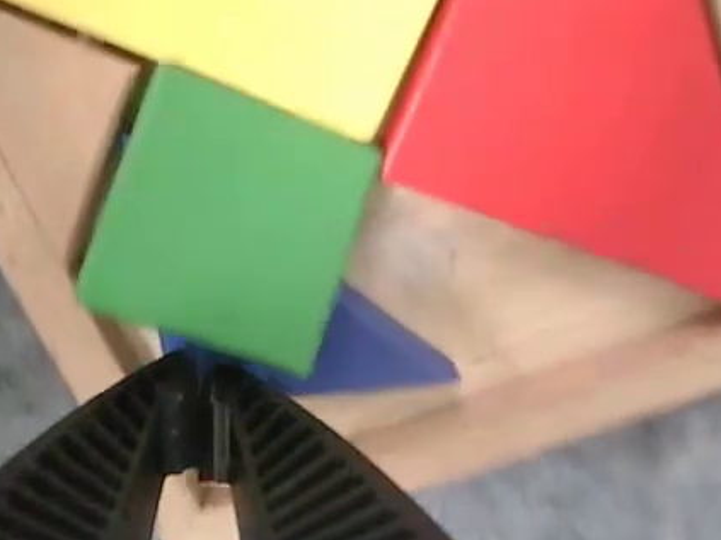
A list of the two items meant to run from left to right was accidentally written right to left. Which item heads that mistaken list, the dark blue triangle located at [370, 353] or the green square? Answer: the dark blue triangle
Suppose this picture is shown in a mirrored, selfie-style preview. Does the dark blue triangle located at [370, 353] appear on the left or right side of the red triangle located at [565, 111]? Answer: right
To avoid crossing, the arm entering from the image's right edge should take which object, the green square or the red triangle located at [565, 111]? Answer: the red triangle
